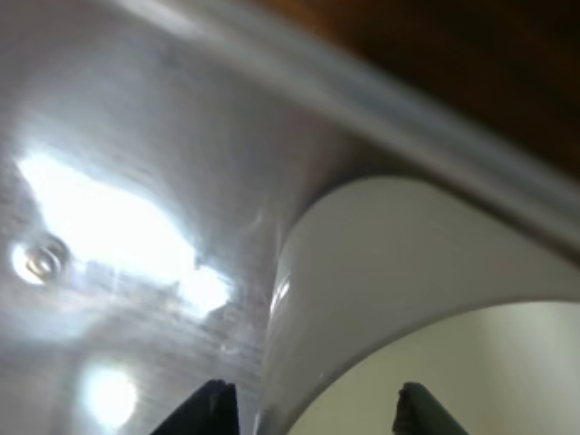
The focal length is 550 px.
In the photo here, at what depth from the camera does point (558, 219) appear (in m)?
0.159

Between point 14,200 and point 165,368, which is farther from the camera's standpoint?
point 165,368

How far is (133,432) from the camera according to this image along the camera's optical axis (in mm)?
187

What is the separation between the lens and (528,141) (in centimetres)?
15.0

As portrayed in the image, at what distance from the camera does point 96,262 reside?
6.40 inches

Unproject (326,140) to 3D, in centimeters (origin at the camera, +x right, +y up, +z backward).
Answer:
(1.0, 2.1, -15.0)

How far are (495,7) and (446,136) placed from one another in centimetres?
3.5

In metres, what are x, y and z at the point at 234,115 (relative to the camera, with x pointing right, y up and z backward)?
(-0.015, 0.027, -0.147)

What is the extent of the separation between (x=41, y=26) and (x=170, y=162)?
46 millimetres

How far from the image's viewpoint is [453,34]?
0.140 m

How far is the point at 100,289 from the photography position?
0.166 metres

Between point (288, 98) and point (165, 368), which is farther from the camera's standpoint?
point (165, 368)

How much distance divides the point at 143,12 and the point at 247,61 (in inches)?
1.10

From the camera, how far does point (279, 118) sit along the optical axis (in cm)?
14.7

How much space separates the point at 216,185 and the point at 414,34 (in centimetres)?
6.7

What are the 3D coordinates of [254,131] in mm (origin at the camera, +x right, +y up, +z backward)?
(-9, 23, -149)

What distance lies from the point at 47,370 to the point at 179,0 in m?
0.122

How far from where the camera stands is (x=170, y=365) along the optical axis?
6.93 inches

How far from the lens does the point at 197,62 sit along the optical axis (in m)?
0.142

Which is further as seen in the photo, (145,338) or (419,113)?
(145,338)

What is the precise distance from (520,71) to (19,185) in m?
0.140
